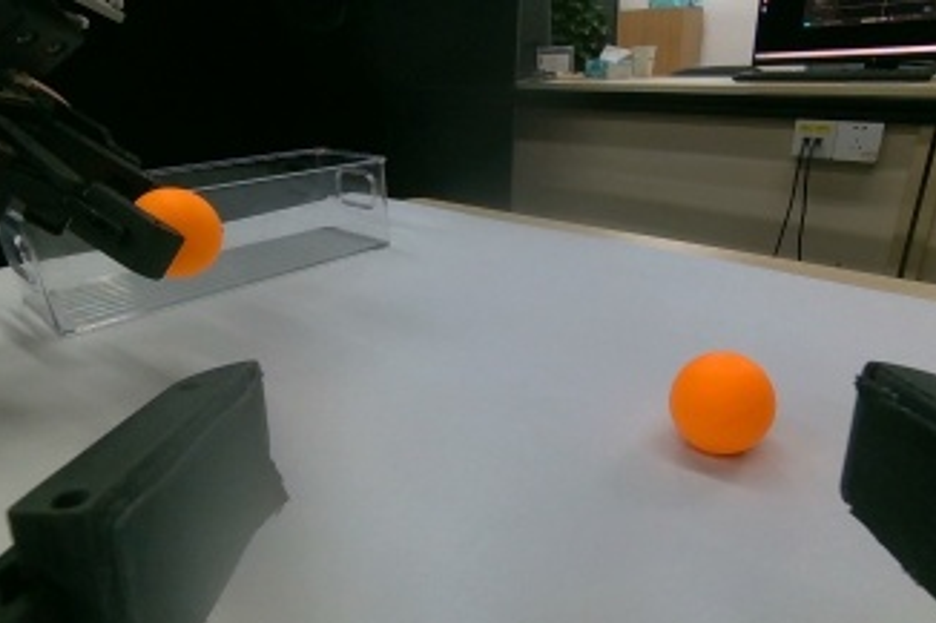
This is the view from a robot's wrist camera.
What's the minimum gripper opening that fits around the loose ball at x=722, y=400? approx. 3.8 cm
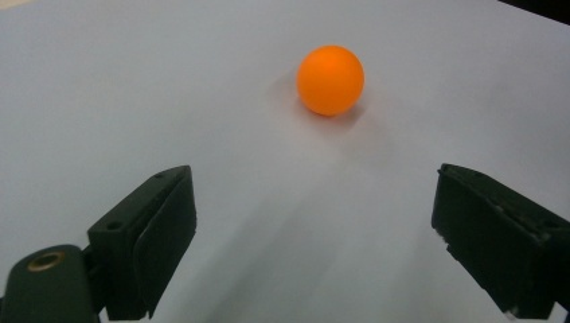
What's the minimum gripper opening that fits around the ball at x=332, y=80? approx. 3.8 cm
